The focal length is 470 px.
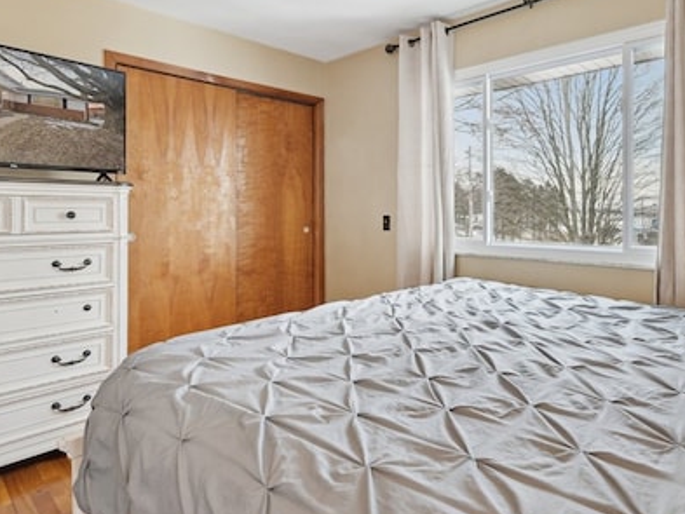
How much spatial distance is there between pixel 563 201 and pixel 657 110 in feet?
2.13

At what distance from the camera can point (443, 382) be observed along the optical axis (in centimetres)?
112

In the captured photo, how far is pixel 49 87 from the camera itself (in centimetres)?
247

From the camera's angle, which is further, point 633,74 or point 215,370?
point 633,74

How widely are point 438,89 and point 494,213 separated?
87 cm

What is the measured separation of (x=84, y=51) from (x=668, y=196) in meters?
3.14

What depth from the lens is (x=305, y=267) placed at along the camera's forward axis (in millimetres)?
3929

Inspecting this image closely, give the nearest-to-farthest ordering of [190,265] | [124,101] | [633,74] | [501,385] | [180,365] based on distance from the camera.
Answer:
[501,385]
[180,365]
[633,74]
[124,101]
[190,265]

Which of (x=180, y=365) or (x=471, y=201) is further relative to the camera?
(x=471, y=201)

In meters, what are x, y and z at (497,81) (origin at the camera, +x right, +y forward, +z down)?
(0.98, 2.79, -1.10)

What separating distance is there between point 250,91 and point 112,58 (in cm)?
90

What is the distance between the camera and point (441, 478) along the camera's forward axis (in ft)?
2.43

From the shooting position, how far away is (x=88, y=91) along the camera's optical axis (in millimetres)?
2563

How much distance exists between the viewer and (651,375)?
1.07 m

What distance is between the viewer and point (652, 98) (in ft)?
7.00

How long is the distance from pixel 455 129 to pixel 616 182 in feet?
3.59

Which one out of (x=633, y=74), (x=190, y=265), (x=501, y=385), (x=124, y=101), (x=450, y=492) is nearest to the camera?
(x=450, y=492)

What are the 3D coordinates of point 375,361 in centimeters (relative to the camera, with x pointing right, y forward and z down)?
(10, 128, 28)

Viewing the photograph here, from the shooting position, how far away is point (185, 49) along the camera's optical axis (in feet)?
10.3

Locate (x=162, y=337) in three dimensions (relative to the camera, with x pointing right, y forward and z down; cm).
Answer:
(-113, 321, 51)

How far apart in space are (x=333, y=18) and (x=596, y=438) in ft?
9.54

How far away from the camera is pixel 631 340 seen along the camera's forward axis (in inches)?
54.2

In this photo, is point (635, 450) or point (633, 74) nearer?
point (635, 450)
